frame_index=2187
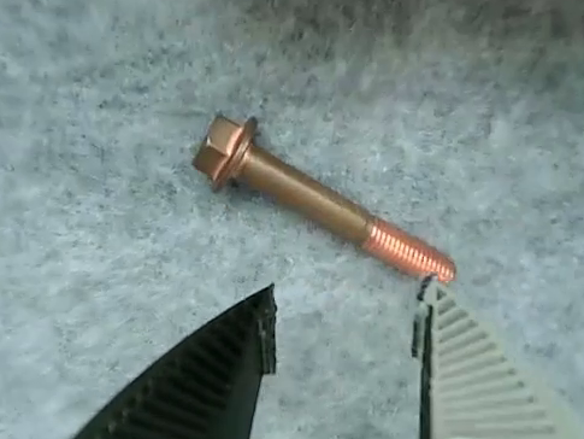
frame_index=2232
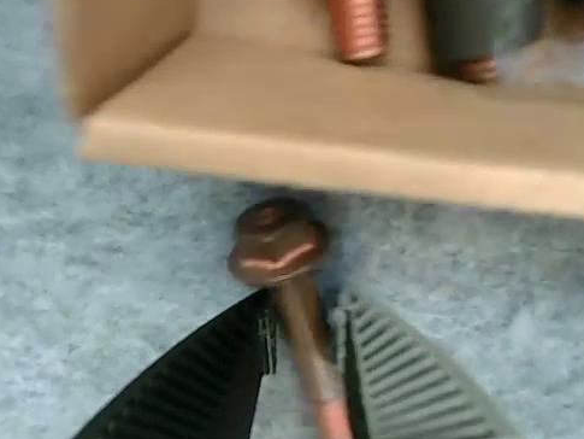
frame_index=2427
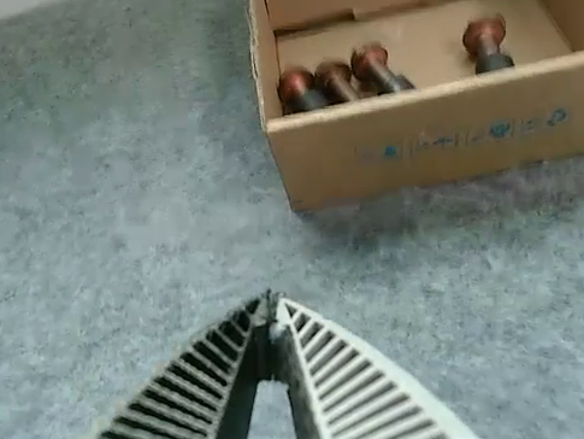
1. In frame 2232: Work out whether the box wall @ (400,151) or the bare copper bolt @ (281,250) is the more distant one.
The bare copper bolt.
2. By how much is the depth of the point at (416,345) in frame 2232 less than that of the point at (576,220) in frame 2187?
5 centimetres.
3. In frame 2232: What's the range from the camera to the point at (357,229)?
Approximately 11 centimetres.
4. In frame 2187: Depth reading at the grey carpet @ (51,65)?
Approximately 14 centimetres.
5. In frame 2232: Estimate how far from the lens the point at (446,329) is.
Approximately 12 centimetres.
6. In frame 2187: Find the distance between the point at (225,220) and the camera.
Approximately 15 centimetres.
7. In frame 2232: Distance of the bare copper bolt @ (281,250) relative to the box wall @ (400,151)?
Approximately 5 centimetres.
